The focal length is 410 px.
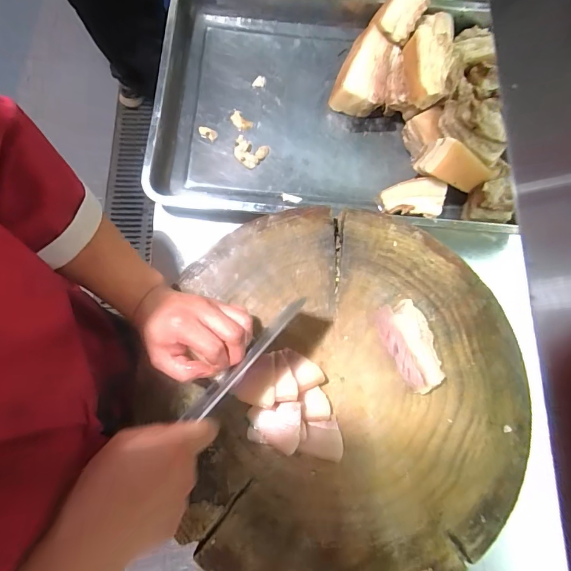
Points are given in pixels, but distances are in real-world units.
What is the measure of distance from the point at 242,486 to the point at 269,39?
688mm

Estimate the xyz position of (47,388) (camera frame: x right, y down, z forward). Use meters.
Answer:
(-0.180, 0.078, 0.307)

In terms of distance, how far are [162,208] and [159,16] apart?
2.217ft

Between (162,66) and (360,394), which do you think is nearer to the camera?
(360,394)

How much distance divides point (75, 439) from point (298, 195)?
1.490 feet

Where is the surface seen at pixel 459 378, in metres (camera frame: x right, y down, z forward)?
(0.211, 0.113, 0.492)

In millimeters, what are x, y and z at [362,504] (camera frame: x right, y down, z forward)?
(87, 249, 460)

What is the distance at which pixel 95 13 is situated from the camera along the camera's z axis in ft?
3.17

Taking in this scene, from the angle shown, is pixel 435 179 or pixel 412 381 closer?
pixel 412 381

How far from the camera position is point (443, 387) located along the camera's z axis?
1.614 ft

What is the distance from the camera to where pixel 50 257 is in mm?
386

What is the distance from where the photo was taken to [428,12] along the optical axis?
2.133ft

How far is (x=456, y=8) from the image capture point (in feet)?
2.19

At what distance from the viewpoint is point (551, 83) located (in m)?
1.51

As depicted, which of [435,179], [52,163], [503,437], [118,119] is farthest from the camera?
[118,119]

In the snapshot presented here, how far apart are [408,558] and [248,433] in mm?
219

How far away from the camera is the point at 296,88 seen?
0.67 metres

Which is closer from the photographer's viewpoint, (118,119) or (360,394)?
(360,394)

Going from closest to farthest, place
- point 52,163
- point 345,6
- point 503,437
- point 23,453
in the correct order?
point 23,453 → point 52,163 → point 503,437 → point 345,6

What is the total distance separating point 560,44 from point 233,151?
1.38m

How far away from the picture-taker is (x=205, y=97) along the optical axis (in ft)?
2.19

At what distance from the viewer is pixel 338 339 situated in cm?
50.9

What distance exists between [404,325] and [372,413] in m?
0.11
